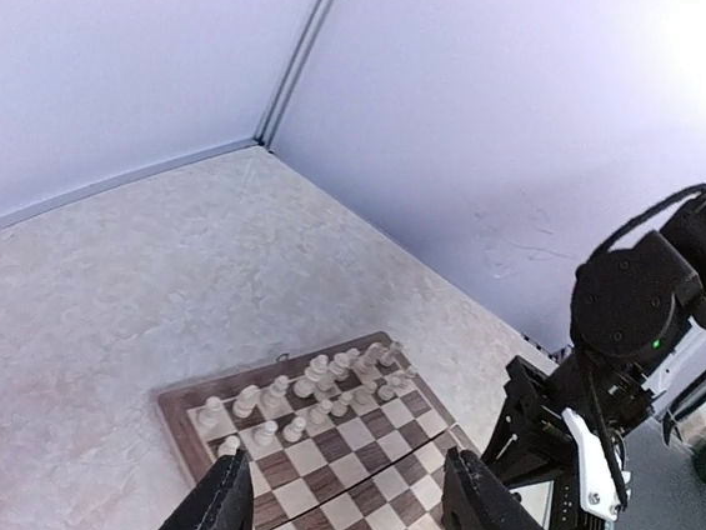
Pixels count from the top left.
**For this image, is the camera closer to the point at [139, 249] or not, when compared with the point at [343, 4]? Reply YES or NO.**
YES.

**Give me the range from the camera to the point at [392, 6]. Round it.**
68 centimetres.

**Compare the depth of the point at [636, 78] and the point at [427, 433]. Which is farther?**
The point at [636, 78].

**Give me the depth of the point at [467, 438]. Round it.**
46 centimetres.

